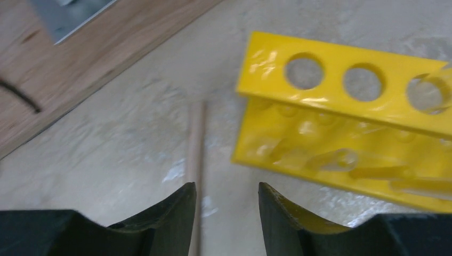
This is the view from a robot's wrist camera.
Prompt: Which side of the image would the wooden board at (60, 72) move toward on its way to the stick at (196, 117), the left or the right?
Response: right

Prompt: Which way does the stick at (196, 117) have to go in the picture to reach the wooden board at (60, 72)? Up or down?
Response: up

